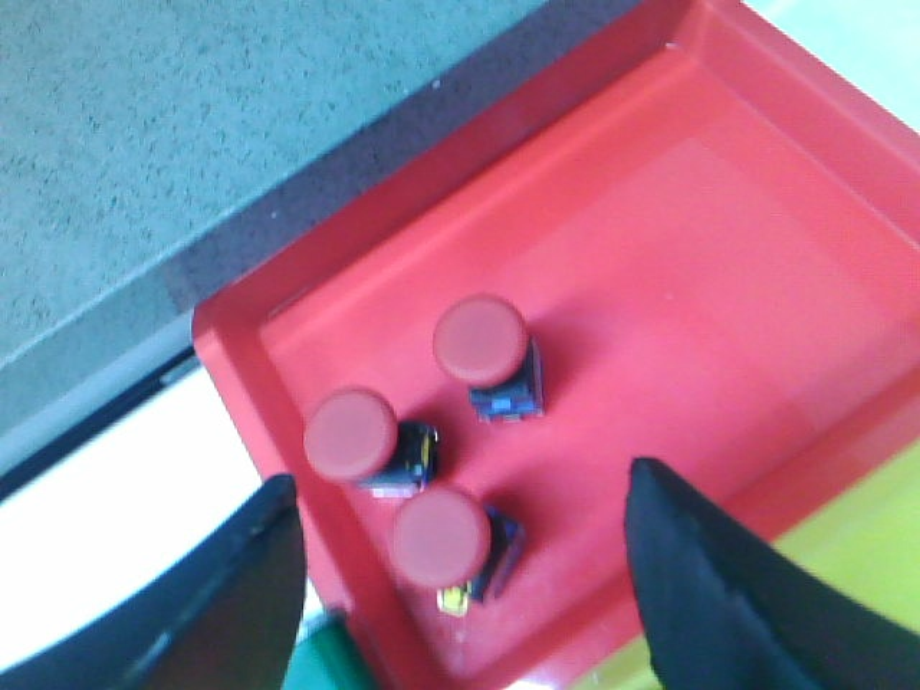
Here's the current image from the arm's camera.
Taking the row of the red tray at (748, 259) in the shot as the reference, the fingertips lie below it.
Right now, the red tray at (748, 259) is 27.0 cm from the gripper tips.
